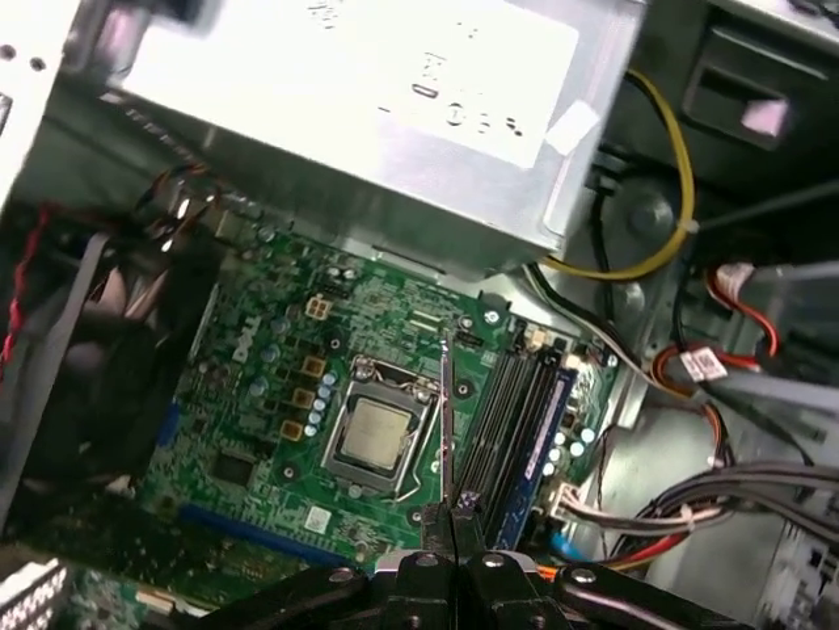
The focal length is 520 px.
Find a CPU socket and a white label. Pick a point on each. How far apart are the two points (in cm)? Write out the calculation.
CPU socket: at (388, 410), depth ≈ 28.2 cm
White label: at (703, 366), depth ≈ 22.1 cm
Offset in the image plane ≈ 14.1 cm
Depth offset = 28.2 - 22.1 = 6.1 cm
Distance = √(offset in the image plane² + depth offset²) = √(14.1² + 6.1²) = 15.4 cm
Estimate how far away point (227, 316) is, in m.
0.283
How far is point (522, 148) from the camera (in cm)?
14.7
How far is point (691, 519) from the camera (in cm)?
23.7
